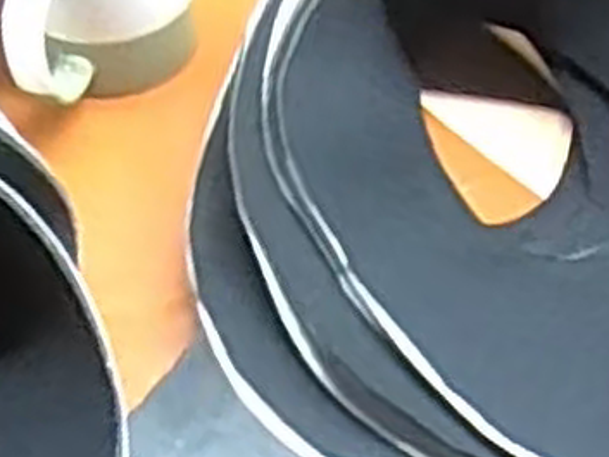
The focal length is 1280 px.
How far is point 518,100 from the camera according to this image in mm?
561

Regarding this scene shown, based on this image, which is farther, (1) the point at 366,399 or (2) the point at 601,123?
(2) the point at 601,123

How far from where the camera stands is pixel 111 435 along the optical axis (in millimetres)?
379

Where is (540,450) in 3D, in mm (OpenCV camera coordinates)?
(72, 68, 385)

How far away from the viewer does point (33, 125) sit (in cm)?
53.5

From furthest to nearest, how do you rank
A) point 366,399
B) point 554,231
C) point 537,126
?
point 537,126 > point 554,231 > point 366,399

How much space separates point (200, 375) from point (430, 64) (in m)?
0.206

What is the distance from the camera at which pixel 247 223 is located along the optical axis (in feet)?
1.450

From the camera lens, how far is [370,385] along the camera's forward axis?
0.408m

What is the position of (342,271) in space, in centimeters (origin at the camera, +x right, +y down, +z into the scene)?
(1.3, 1.4, 42.6)

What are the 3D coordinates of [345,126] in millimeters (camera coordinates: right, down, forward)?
(15, -38, 470)

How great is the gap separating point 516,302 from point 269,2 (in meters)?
0.149

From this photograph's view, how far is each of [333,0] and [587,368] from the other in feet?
0.566

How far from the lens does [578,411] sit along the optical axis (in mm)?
390

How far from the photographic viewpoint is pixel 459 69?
0.568 meters

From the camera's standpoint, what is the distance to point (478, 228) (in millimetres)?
458

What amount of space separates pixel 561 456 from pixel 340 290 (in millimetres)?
90

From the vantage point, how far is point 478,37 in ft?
1.847

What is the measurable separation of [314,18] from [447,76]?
110mm

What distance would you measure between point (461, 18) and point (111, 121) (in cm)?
15.9

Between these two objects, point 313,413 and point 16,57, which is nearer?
point 313,413

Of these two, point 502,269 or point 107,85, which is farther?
point 107,85

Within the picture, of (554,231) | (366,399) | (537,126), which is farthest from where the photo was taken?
(537,126)
